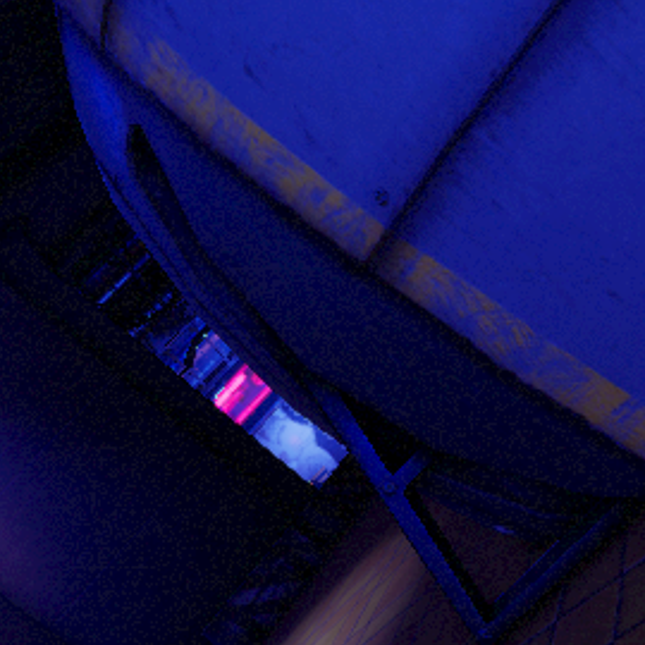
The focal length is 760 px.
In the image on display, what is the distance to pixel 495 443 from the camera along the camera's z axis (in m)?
3.47

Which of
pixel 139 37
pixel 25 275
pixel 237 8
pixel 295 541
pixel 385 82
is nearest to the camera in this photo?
pixel 385 82

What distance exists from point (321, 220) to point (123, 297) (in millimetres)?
20251

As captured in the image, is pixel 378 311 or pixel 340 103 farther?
pixel 378 311

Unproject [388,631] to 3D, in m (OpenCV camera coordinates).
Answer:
(0.54, 2.56, 5.98)

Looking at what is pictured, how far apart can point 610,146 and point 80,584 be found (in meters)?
15.8

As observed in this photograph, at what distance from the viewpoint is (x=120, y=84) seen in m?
3.86

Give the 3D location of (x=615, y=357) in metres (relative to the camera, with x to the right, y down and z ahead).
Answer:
(1.13, 0.14, 2.82)

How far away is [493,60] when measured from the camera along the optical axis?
2528mm

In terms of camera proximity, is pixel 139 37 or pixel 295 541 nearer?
pixel 139 37

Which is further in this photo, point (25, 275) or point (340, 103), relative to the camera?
point (25, 275)

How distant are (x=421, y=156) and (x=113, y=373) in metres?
15.1

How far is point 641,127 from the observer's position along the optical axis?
2.42 m

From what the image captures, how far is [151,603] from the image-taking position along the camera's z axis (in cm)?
1593

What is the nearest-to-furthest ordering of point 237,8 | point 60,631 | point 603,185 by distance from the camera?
point 603,185
point 237,8
point 60,631

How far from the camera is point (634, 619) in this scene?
2753 mm

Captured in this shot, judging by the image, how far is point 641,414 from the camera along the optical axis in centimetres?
297

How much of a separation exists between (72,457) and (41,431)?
0.80m

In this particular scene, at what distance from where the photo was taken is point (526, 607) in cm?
373

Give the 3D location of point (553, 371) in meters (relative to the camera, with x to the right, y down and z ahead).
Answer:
(0.93, 0.20, 2.96)

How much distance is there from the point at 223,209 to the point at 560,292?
1.56 metres

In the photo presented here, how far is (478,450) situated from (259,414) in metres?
34.3

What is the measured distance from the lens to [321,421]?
4.43 metres
